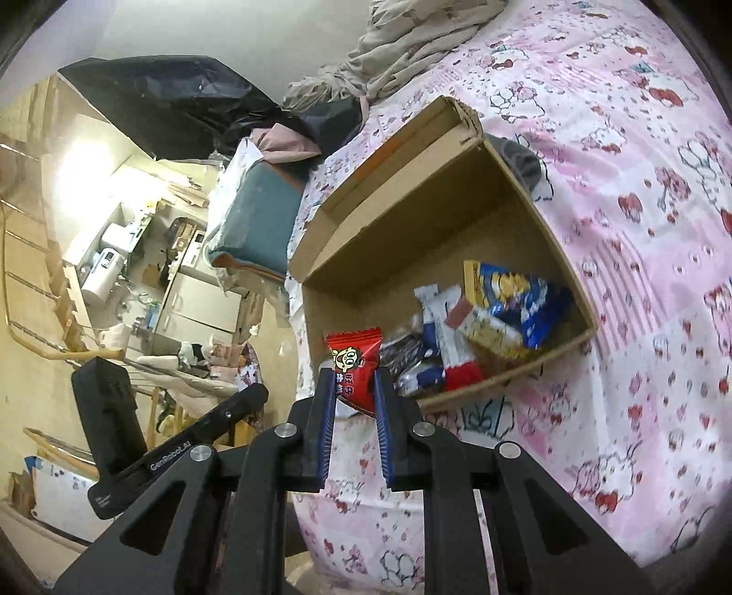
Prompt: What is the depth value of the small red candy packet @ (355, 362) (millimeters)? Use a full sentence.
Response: Along the camera's viewing axis, the small red candy packet @ (355, 362) is 131 millimeters out.

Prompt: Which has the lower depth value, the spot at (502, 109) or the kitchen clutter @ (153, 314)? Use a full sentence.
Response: Between the kitchen clutter @ (153, 314) and the spot at (502, 109), the nearer to the camera turns out to be the spot at (502, 109).

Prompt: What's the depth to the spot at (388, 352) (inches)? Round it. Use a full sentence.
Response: The spot at (388, 352) has a depth from the camera of 13 inches.

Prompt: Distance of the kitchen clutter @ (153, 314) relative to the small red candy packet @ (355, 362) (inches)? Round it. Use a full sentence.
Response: In the real scene, the small red candy packet @ (355, 362) and the kitchen clutter @ (153, 314) are separated by 107 inches, point to point.

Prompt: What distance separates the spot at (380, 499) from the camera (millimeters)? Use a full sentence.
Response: From the lens, the spot at (380, 499) is about 292 millimeters away.

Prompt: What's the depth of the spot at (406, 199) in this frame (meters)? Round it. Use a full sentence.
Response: The z-distance from the camera to the spot at (406, 199) is 0.26 meters.

